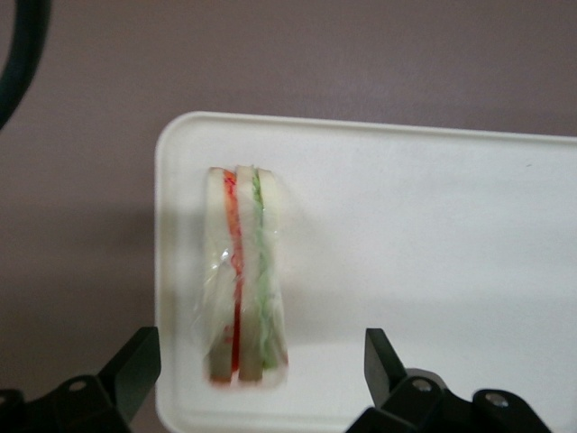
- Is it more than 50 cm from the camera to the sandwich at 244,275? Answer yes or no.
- no
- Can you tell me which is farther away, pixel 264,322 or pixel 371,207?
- pixel 371,207
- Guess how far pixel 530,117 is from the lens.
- 26.5 cm
